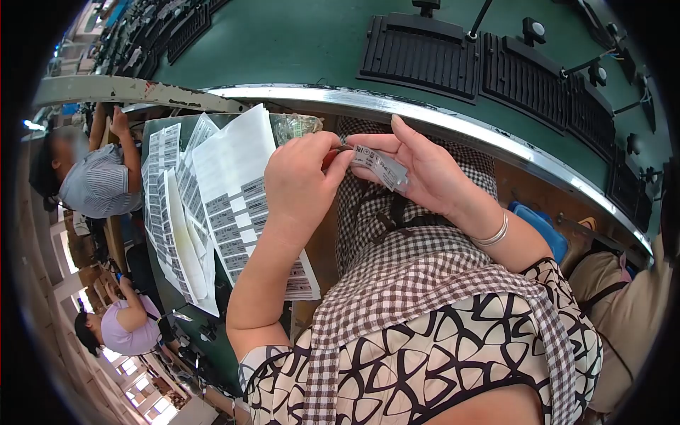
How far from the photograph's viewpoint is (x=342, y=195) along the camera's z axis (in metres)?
0.48

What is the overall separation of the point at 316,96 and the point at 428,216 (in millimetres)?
256

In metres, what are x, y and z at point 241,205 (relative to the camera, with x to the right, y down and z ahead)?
(-0.175, -0.012, 0.329)

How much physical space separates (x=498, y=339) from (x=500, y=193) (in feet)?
3.79

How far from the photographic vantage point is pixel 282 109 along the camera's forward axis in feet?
1.41

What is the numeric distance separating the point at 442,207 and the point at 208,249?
0.43 metres

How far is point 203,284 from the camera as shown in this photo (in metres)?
0.38

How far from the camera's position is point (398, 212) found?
35.6cm

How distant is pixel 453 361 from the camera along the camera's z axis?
135 millimetres

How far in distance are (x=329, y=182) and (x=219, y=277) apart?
1.113 feet

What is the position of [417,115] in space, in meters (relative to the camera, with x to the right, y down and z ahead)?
(0.098, -0.137, 0.273)

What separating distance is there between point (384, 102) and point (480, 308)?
10.95 inches

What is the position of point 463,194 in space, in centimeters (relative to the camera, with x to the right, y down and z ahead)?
(12.0, -1.9, 20.1)

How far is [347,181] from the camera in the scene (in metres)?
0.47

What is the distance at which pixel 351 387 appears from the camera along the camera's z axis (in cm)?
13.9

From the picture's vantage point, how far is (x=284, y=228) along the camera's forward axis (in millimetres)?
218

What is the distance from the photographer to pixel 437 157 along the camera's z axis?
19.8cm
